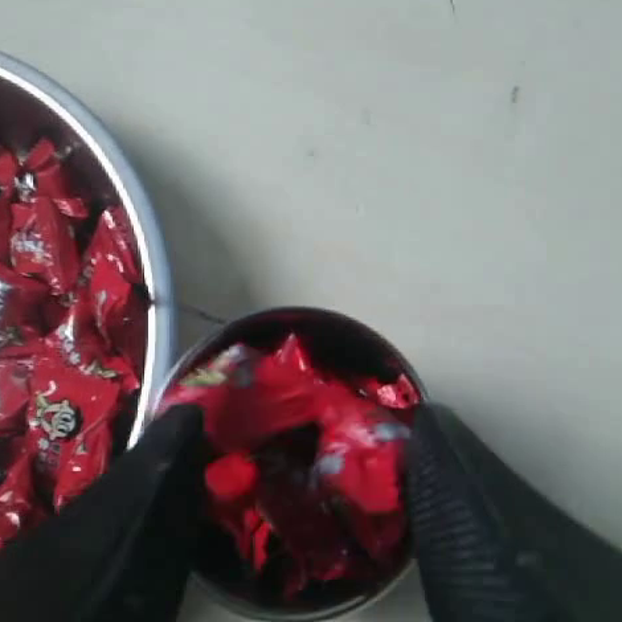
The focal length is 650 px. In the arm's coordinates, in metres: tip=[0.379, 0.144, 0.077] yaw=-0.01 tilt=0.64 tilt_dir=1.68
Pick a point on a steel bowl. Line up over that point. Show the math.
Steel bowl: at (17, 105)
Where the gripper would land: (315, 452)
Offset right in the picture ~ -0.110 m
Offset up in the picture ~ 0.118 m
Picture right, in the arm's axes = (cos(yaw), sin(yaw)) = (cos(-0.01), sin(-0.01)) = (1.000, -0.010)
Picture up, in the arm's axes = (-sin(yaw), cos(yaw)) = (0.010, 1.000)
Move = offset right * picture right + offset up * picture up = -0.110 * (1.000, -0.010) + 0.118 * (0.010, 1.000) = (-0.109, 0.119) m
New position = tip + move = (0.379, 0.144) + (-0.109, 0.119) = (0.270, 0.263) m
Distance to move = sqrt((-0.109)**2 + 0.119**2) = 0.161 m
Lined up already (within 0.02 m)? 0.161 >= 0.02, so no
